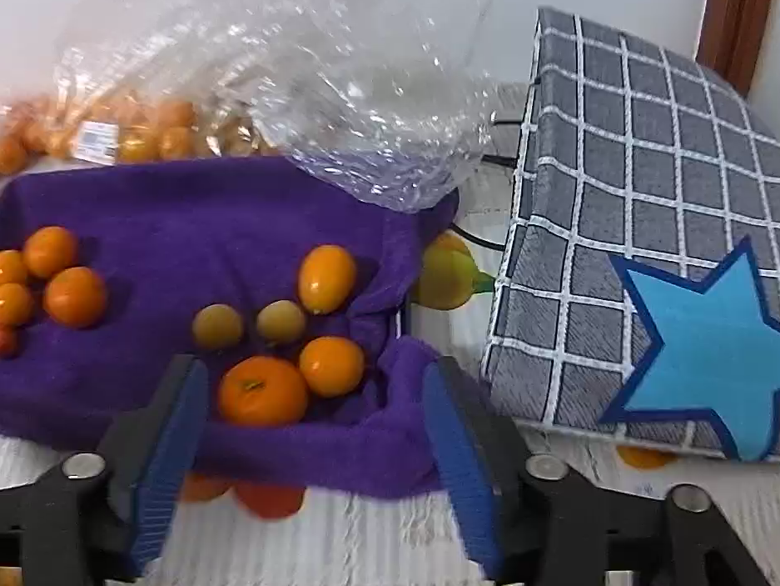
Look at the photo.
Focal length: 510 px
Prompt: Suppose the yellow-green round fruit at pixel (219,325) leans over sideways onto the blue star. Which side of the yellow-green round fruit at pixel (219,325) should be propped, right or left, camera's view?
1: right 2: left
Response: 1

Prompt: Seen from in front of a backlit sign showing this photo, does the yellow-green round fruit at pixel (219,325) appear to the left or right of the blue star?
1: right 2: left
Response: 2

